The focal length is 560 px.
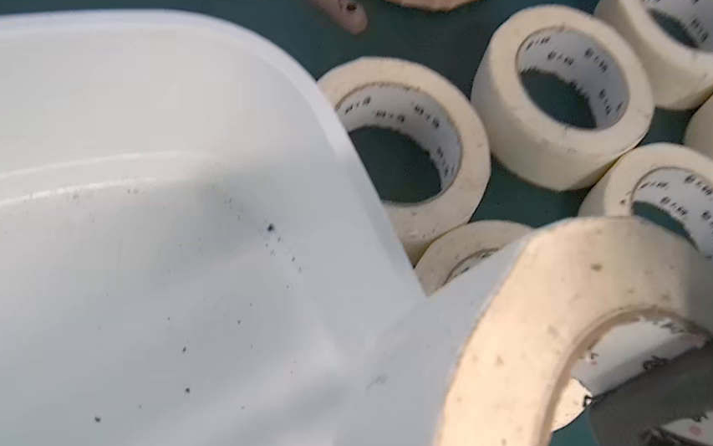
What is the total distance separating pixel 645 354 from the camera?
0.413ft

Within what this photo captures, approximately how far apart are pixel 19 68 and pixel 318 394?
0.650ft

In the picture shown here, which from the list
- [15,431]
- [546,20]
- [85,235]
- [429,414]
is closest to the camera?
[429,414]

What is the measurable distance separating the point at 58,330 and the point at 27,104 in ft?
0.335

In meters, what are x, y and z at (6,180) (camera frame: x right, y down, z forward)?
(-0.177, -0.018, 0.298)

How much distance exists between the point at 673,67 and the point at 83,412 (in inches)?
16.68

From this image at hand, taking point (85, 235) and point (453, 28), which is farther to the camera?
point (453, 28)

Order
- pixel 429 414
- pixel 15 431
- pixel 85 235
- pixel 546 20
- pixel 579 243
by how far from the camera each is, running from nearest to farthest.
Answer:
pixel 429 414 → pixel 579 243 → pixel 15 431 → pixel 85 235 → pixel 546 20

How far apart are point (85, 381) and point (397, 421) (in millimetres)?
233

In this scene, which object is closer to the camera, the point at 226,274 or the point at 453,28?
the point at 226,274

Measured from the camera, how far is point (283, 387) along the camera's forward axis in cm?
28.9

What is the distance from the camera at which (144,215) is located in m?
0.314

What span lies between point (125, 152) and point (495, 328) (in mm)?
272

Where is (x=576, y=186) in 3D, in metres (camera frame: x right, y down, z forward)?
(0.147, -0.021, 0.373)

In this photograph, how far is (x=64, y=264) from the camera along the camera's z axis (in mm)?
296

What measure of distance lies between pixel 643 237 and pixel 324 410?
208 mm

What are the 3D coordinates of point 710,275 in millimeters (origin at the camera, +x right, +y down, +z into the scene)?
(79, 11, 121)

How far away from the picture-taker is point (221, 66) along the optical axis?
0.986 ft

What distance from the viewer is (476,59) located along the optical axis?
407 millimetres

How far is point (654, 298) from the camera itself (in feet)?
0.364

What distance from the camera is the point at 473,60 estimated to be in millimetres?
407

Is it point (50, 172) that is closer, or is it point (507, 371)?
point (507, 371)

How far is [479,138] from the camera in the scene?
1.109ft
